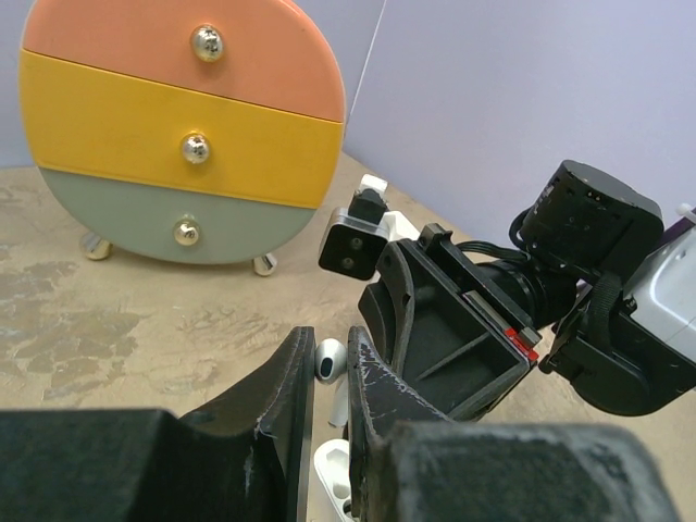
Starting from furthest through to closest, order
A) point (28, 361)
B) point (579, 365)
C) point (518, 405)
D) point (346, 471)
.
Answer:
point (518, 405)
point (28, 361)
point (579, 365)
point (346, 471)

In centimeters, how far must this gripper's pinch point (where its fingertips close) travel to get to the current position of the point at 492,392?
8.9

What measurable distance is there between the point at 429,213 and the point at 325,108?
1.267ft

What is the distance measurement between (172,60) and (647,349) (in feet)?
1.16

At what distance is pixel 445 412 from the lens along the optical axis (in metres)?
0.18

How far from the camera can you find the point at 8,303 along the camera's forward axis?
0.32 meters

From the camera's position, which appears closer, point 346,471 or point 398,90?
point 346,471

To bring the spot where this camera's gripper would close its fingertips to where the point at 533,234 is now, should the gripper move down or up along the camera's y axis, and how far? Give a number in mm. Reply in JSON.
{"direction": "up", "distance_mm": 44}

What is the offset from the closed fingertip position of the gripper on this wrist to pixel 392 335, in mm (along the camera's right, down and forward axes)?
(30, 15, 92)

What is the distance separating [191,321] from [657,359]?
1.100ft

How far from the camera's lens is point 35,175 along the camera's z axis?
455 millimetres

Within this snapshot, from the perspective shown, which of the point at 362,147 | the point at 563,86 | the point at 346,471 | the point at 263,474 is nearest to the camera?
the point at 263,474

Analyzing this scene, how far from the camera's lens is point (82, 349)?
0.31m

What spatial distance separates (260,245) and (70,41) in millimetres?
200

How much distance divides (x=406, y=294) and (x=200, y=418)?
0.532 ft

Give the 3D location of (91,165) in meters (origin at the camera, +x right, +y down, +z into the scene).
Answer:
(-0.196, -0.074, 0.313)

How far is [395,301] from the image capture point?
235 mm

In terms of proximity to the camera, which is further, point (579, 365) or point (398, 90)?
point (398, 90)

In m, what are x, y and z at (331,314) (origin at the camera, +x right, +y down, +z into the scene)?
(-0.022, 0.049, 0.420)

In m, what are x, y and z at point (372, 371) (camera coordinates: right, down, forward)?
(0.004, 0.025, 0.099)

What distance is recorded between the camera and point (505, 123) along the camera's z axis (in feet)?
2.02

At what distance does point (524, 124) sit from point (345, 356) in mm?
566

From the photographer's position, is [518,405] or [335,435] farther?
[518,405]

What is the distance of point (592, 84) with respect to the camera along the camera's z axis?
0.53 metres

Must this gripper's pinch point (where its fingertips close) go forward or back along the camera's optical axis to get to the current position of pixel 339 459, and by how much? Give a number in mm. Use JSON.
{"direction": "forward", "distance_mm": 25}

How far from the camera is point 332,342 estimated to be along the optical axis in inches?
5.56

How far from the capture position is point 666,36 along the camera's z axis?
0.47m
